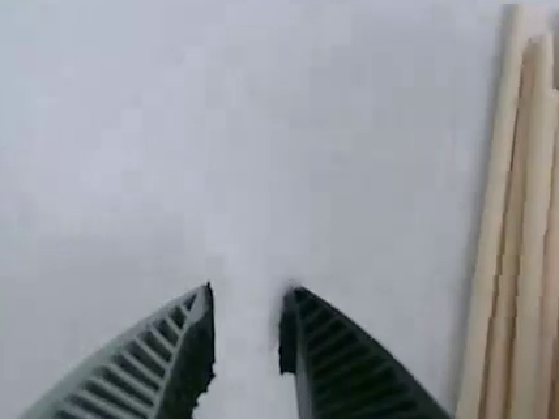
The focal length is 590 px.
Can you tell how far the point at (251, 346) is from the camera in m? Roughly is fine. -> 0.17 meters.
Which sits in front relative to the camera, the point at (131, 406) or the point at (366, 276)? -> The point at (131, 406).
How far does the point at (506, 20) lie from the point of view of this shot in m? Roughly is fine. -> 0.20 meters.
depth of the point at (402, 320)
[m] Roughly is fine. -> 0.17 meters.
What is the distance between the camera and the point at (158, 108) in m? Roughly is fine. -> 0.19 meters.
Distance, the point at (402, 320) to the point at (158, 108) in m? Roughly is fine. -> 0.10 meters.
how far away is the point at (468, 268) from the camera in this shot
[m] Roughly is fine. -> 0.18 meters.
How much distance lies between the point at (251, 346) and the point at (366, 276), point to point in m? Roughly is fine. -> 0.04 meters.
